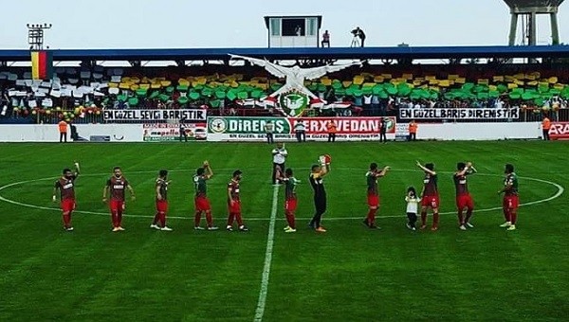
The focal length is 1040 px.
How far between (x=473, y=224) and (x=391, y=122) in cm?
4142

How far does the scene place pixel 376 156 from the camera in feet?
177

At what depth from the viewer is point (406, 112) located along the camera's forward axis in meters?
74.0

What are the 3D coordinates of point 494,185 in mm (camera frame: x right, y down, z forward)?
(7964, 917, 39250)

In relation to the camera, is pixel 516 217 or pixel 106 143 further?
pixel 106 143

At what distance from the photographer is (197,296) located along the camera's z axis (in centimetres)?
1967

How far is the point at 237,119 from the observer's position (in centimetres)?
7012

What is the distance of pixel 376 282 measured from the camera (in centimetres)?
2094

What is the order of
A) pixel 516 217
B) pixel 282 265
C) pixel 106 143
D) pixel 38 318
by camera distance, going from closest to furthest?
pixel 38 318, pixel 282 265, pixel 516 217, pixel 106 143

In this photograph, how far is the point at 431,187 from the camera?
27562mm

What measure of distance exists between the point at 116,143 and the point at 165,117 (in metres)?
7.38

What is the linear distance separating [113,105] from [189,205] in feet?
154

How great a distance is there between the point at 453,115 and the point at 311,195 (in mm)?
39190

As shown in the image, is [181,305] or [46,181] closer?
[181,305]

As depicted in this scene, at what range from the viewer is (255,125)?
69938 millimetres

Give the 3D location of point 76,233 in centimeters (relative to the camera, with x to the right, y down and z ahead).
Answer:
(-561, 196, 2791)

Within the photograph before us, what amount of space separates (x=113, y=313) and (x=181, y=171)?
89.6ft

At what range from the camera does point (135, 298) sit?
19.6m

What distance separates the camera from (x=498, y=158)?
51719 mm

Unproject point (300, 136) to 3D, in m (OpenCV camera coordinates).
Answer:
(1.04, -1.60, 68.56)

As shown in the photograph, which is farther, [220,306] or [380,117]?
[380,117]

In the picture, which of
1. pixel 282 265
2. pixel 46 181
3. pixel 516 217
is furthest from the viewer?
pixel 46 181

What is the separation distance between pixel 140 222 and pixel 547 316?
14.9m
